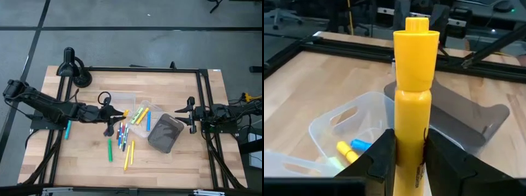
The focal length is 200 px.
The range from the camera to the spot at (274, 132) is 15 in.
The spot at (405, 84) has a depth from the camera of 3 in.
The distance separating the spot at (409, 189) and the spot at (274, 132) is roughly 14 in.
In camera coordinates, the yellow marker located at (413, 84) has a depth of 3 in.
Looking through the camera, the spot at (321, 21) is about 129 in away.
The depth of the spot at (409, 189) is 4 in.
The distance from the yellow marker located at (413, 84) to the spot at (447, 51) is 25 in.
